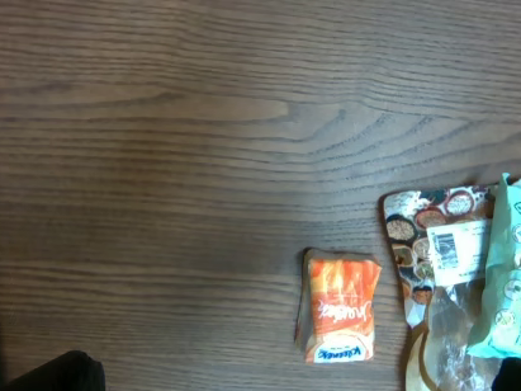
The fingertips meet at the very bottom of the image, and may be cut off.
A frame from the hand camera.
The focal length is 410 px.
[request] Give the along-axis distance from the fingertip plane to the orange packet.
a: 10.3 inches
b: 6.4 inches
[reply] b
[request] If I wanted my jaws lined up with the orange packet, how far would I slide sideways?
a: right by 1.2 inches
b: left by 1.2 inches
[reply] a
